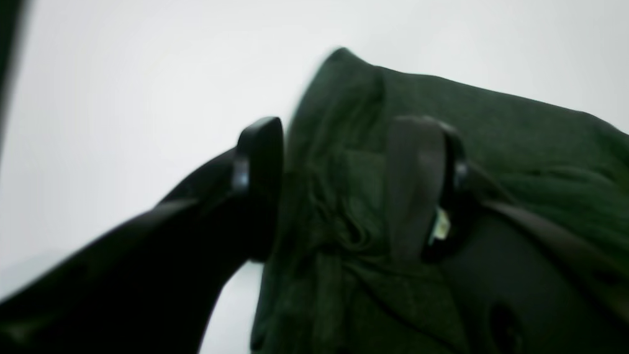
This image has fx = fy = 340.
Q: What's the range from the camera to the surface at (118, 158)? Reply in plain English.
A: The distance from the camera to the surface at (118, 158) is 17 centimetres.
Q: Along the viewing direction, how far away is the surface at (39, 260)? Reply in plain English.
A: The range from the camera to the surface at (39, 260) is 17 centimetres.
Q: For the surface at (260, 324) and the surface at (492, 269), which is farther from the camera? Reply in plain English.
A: Comparing the surface at (260, 324) with the surface at (492, 269), the object at greater depth is the surface at (260, 324).
